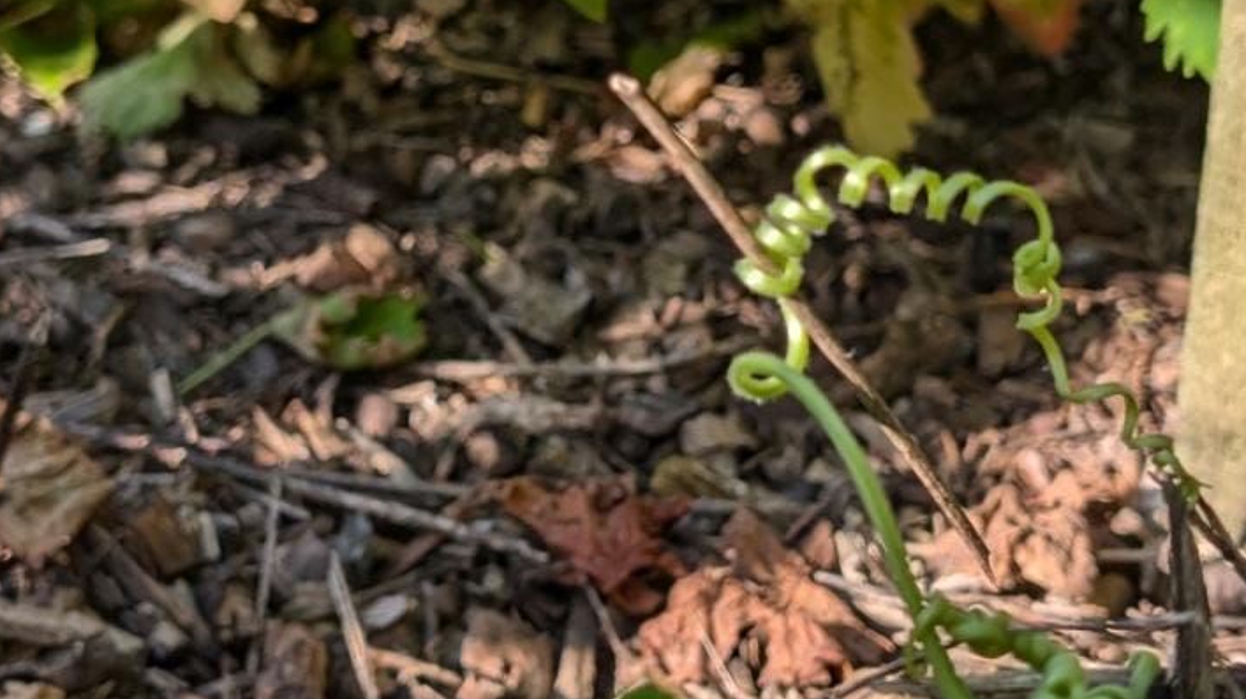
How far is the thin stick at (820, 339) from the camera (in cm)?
53.5
